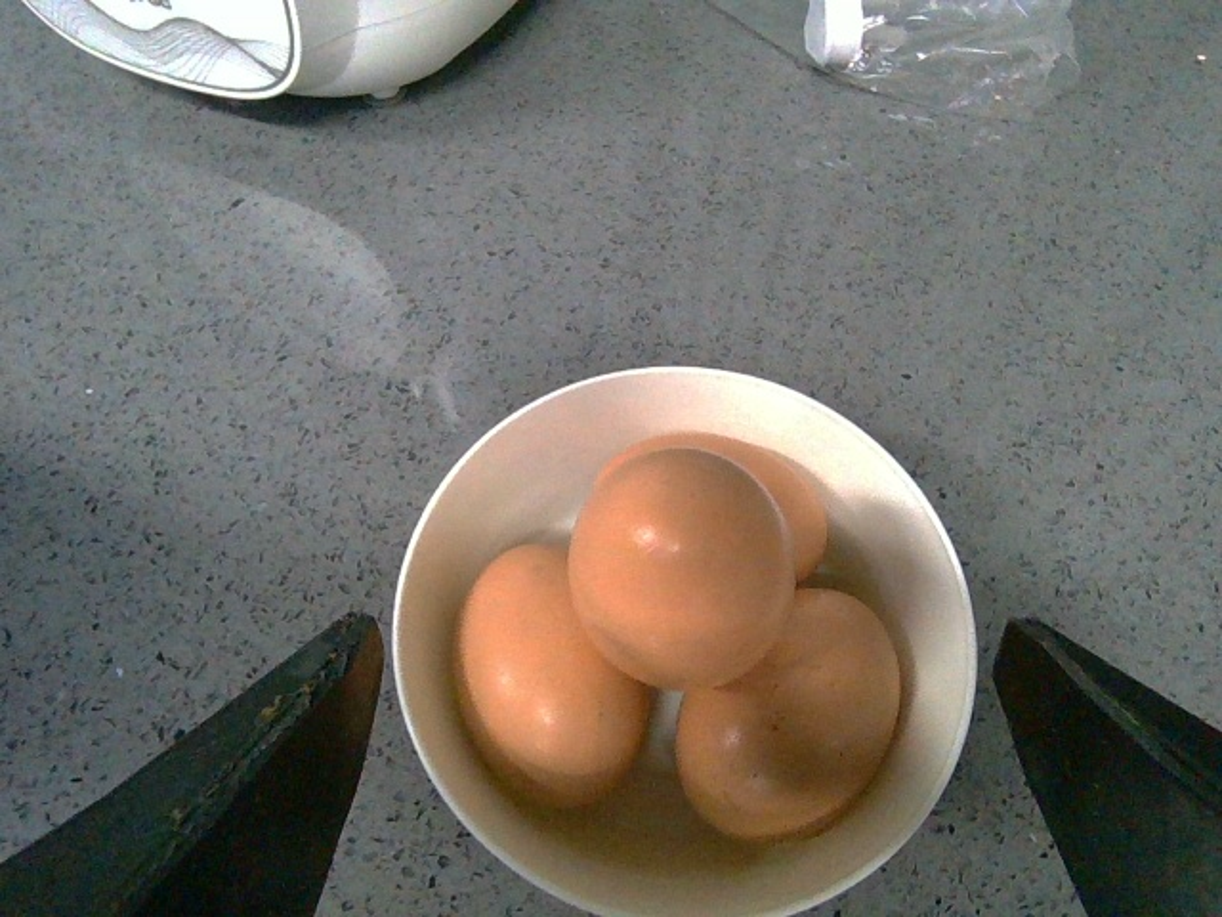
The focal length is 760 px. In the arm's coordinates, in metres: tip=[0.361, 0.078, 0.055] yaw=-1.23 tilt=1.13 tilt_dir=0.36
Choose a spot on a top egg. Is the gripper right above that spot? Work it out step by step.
Top egg: at (682, 566)
Spot straight below the gripper: (659, 777)
Error right in the image: about 0.003 m
Error up in the image: about 0.018 m
Image right, in the arm's axes = (cos(yaw), sin(yaw)) = (cos(-1.23), sin(-1.23)) = (0.334, -0.942)
Image up, in the arm's axes = (-sin(yaw), cos(yaw)) = (0.942, 0.334)
Move = error right * image right + error up * image up = 0.003 * (0.334, -0.942) + 0.018 * (0.942, 0.334) = (0.018, 0.003) m
Target = tip + move = (0.361, 0.078) + (0.018, 0.003) = (0.379, 0.081) m
Distance to move = sqrt(0.018^2 + 0.003^2) = 0.018 m
Lined up (within 0.02 m)? 0.018 < 0.02, so yes
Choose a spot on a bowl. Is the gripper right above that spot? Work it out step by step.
Bowl: at (499, 469)
Spot straight below the gripper: (659, 777)
Error right in the image: about -0.035 m
Error up in the image: about 0.059 m
Image right, in the arm's axes = (cos(yaw), sin(yaw)) = (cos(-1.23), sin(-1.23)) = (0.334, -0.942)
Image up, in the arm's axes = (-sin(yaw), cos(yaw)) = (0.942, 0.334)
Move = error right * image right + error up * image up = -0.035 * (0.334, -0.942) + 0.059 * (0.942, 0.334) = (0.044, 0.053) m
Target = tip + move = (0.361, 0.078) + (0.044, 0.053) = (0.405, 0.131) m
Distance to move = sqrt(0.044^2 + 0.053^2) = 0.069 m
Lined up (within 0.02 m)? 0.069 >= 0.02, so no
